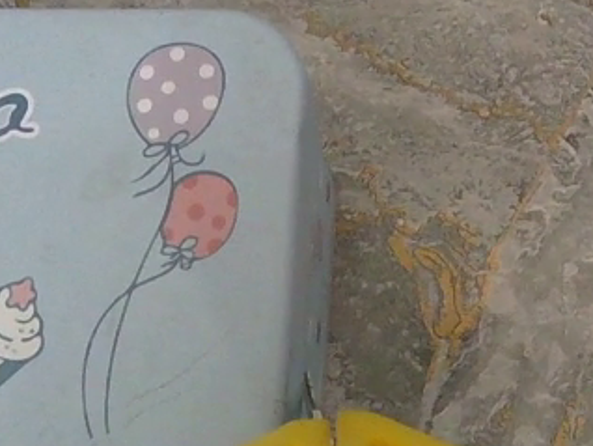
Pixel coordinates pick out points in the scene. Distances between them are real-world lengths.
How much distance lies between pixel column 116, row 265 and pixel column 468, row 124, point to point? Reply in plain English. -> Best guess: 0.106 metres.
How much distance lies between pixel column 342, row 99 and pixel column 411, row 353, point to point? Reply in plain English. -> Best guess: 0.066 metres.
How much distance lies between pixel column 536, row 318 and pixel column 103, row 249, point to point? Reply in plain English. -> Best guess: 0.106 metres.
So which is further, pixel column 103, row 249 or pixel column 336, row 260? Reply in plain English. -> Pixel column 336, row 260 is the farther one.
